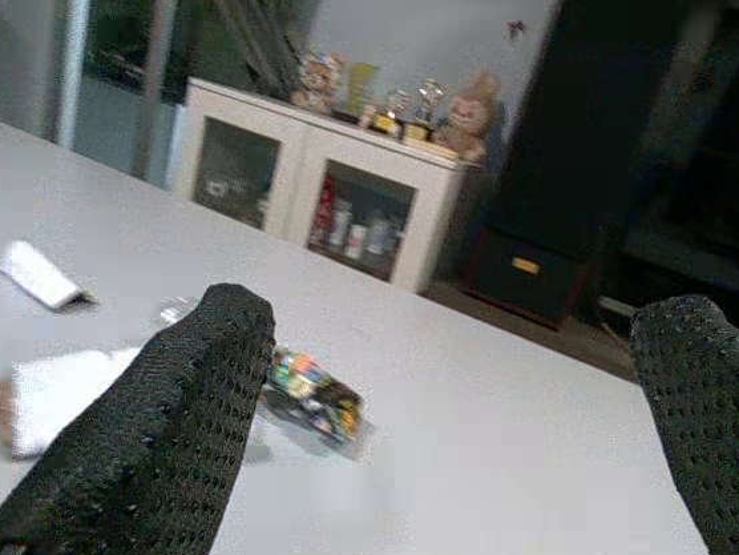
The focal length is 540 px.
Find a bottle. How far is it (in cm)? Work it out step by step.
Location: (343, 208)
Edges: (336, 247), (344, 201)
Span in pixels = √((344 - 336)² + (247 - 201)²) = 47 px
Actual span ≈ 11.4 cm
Depth = focal length · actual span / span in pixels = 540 · 11.4 / 47 = 131.0 cm
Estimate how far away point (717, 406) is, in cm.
7.6
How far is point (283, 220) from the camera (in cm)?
129.5
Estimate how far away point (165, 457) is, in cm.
6.0
